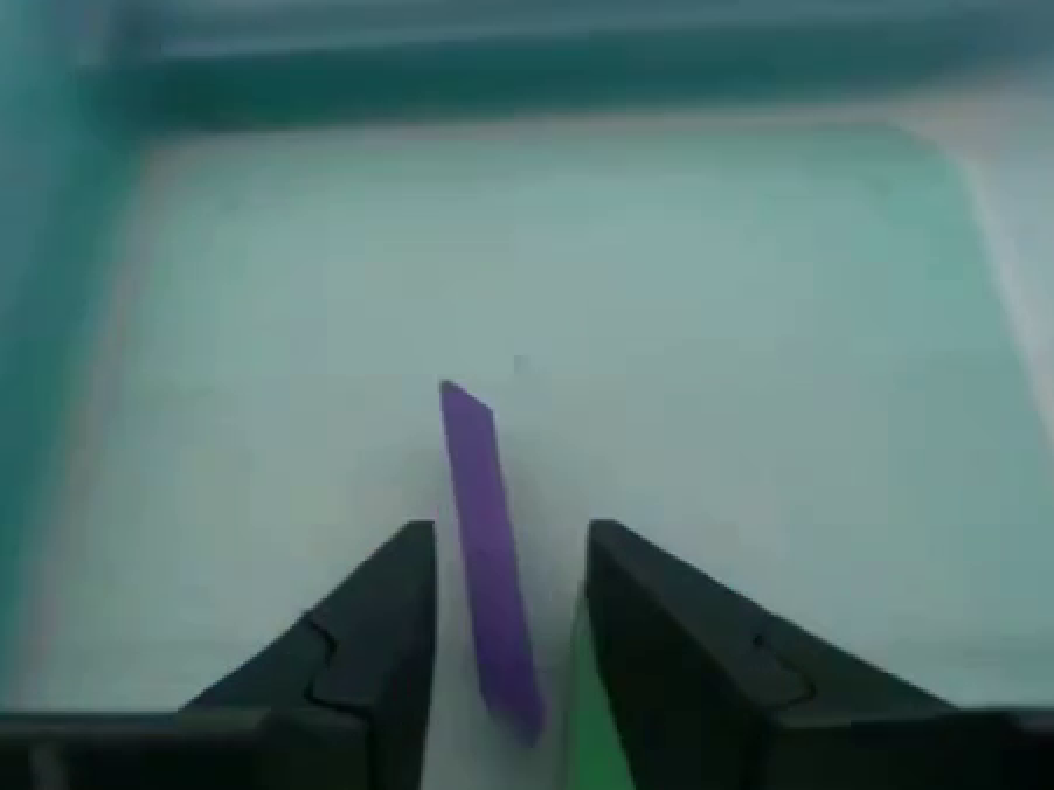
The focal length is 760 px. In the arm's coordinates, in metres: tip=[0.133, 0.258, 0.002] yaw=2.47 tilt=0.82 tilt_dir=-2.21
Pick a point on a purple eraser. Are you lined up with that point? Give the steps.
Purple eraser: at (487, 557)
Where the gripper would land if it went straight down: (511, 584)
Offset right in the picture: about -0.004 m
Offset up in the picture: about 0.005 m
Picture right, in the arm's axes = (cos(yaw), sin(yaw)) = (cos(2.47), sin(2.47)) = (-0.783, 0.622)
Picture up, in the arm's axes = (-sin(yaw), cos(yaw)) = (-0.622, -0.783)
Move = offset right * picture right + offset up * picture up = -0.004 * (-0.783, 0.622) + 0.005 * (-0.622, -0.783) = (0.000, -0.006) m
New position = tip + move = (0.133, 0.258) + (0.000, -0.006) = (0.133, 0.252) m
Length of the move = sqrt(0.000^2 + (-0.006)^2) = 0.006 m
Lined up (within 0.02 m)? 0.006 < 0.02, so yes
